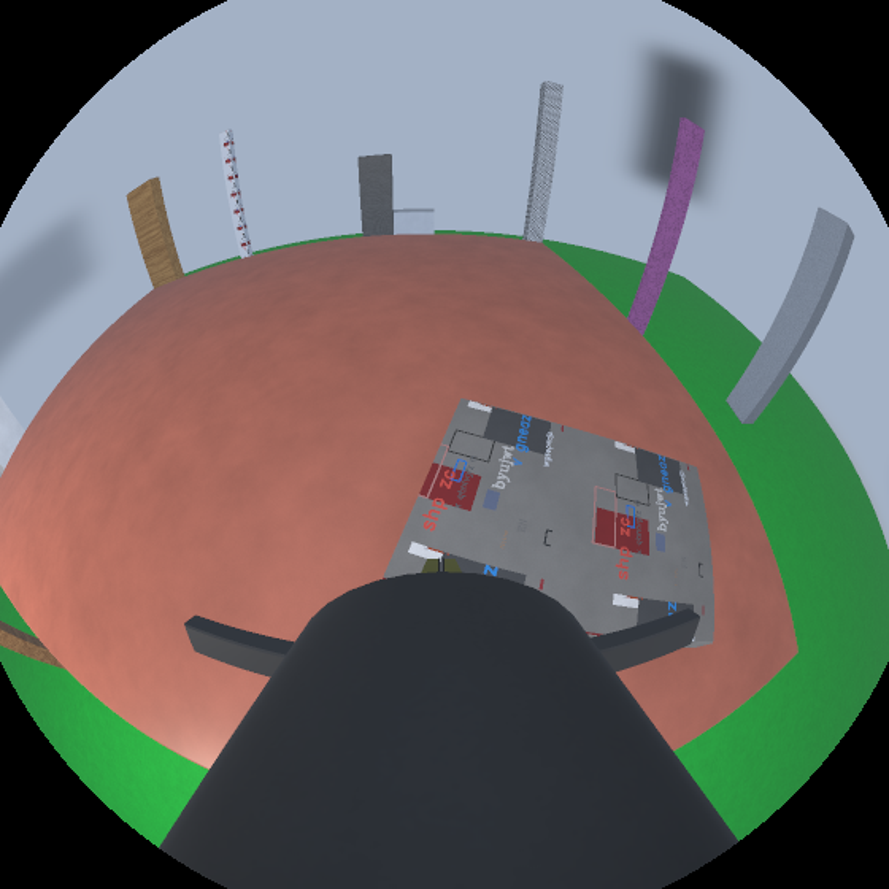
Distance from the claw tips to the book is estimated at 10 centimeters.
Distance from the claw tips to the surface at [250, 343] is estimated at 38 centimeters.
Distance from the claw tips to the surface at [523, 531] is estimated at 8 centimeters.
Distance from the claw tips to the surface at [448, 553] is estimated at 5 centimeters.
